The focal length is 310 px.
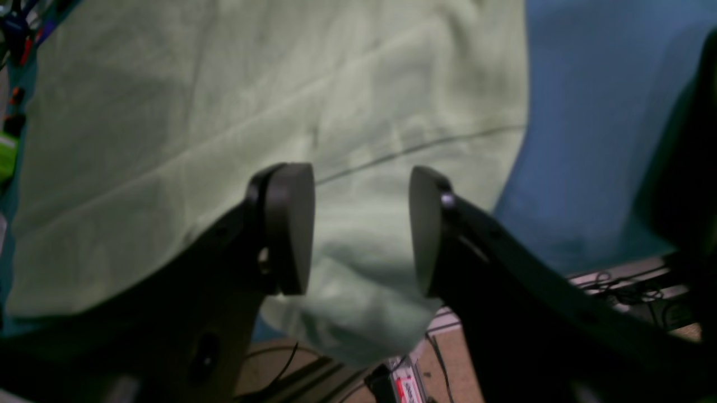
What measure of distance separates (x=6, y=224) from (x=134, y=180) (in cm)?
33.5

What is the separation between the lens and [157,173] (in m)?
0.291

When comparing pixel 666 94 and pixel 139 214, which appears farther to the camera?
pixel 139 214

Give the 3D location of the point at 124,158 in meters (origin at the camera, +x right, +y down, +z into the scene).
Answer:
(-0.248, -0.047, 0.324)

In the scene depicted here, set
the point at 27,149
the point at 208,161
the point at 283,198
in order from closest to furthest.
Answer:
the point at 283,198
the point at 208,161
the point at 27,149

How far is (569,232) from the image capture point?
0.480ft

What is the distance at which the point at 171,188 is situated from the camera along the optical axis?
0.278 meters

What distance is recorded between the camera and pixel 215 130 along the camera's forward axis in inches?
10.35

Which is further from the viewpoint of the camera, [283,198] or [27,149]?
[27,149]

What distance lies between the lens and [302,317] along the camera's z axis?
0.191 metres

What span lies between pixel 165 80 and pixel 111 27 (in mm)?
177

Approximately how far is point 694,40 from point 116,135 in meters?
0.472

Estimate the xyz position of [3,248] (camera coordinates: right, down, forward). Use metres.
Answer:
(-0.512, 0.067, 0.433)

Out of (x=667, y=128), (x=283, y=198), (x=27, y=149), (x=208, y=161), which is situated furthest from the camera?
(x=27, y=149)

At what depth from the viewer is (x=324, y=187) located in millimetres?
200

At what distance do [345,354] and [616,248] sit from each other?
15.0 cm

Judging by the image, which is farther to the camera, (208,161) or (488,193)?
(208,161)

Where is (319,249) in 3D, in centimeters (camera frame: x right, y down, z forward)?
(-2.5, 3.0, 19.6)

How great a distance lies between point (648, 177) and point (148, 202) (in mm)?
364

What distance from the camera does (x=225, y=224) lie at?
8.1 cm

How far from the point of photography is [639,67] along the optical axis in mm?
147

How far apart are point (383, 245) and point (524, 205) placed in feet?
0.256

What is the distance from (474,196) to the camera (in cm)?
16.5
